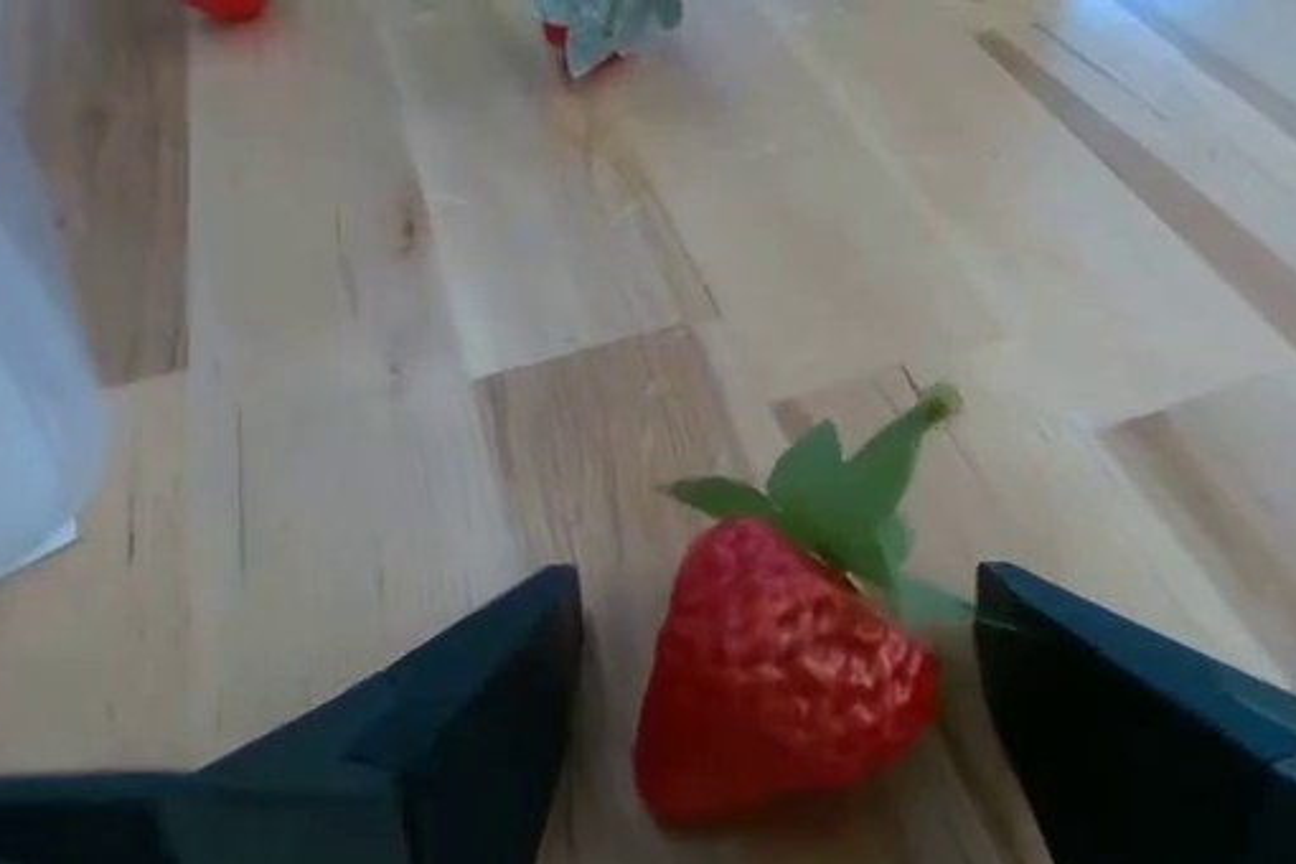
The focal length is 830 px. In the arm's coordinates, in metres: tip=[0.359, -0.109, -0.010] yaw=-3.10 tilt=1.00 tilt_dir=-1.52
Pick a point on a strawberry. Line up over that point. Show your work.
Strawberry: pixel (783, 667)
Where the gripper would land: (787, 600)
Gap right in the image: about -0.003 m
Gap up in the image: about -0.018 m
Image right, in the arm's axes = (cos(yaw), sin(yaw)) = (cos(-3.10), sin(-3.10)) = (-0.999, -0.042)
Image up, in the arm's axes = (-sin(yaw), cos(yaw)) = (0.042, -0.999)
Move = gap right * image right + gap up * image up = -0.003 * (-0.999, -0.042) + (-0.018) * (0.042, -0.999) = (0.002, 0.018) m
New position = tip + move = (0.359, -0.109) + (0.002, 0.018) = (0.361, -0.091) m
Length of the move = sqrt(0.002^2 + 0.018^2) = 0.018 m
Lined up already (within 0.02 m)? 0.018 < 0.02, so yes
